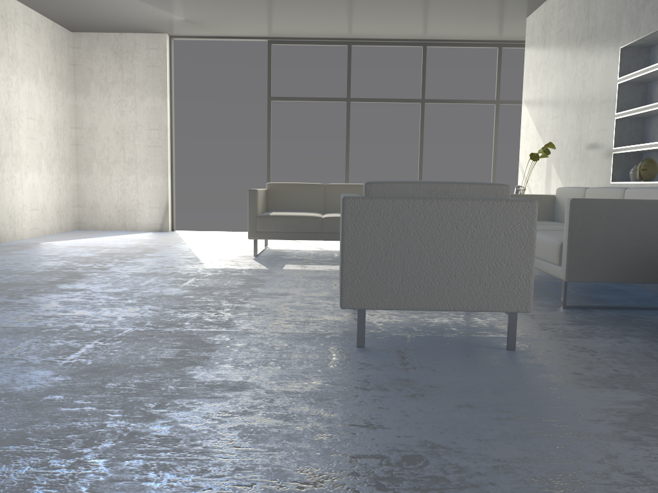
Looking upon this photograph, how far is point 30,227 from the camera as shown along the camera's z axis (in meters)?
6.29

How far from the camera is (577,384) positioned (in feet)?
6.14

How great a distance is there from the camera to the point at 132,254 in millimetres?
5026

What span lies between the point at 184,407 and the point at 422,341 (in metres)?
1.08

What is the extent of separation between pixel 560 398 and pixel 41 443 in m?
1.45

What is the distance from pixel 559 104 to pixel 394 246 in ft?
12.6

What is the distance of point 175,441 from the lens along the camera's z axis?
1401 millimetres

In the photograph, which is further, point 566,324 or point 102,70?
point 102,70

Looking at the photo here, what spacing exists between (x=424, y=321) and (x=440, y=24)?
490 centimetres

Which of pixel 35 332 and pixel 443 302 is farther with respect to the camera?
pixel 35 332

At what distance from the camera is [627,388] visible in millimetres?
1842

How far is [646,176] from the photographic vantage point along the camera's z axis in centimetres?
392

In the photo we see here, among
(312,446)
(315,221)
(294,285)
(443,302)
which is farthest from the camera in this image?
(315,221)

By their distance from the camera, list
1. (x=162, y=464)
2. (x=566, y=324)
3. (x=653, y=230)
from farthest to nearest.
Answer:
(x=653, y=230)
(x=566, y=324)
(x=162, y=464)

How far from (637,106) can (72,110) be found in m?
6.35

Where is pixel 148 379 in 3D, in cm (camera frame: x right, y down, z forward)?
(-59, 43, 185)

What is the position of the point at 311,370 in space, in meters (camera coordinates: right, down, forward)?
(-0.06, 0.43, 1.96)

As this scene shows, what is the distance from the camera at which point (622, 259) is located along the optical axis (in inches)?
117

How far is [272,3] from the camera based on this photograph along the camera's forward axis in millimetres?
5893

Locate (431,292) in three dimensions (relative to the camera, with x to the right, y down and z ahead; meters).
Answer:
(0.40, 0.18, 2.21)

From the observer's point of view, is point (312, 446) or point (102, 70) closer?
point (312, 446)

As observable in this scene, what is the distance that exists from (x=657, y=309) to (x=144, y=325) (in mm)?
2632

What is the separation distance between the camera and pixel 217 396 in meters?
1.71
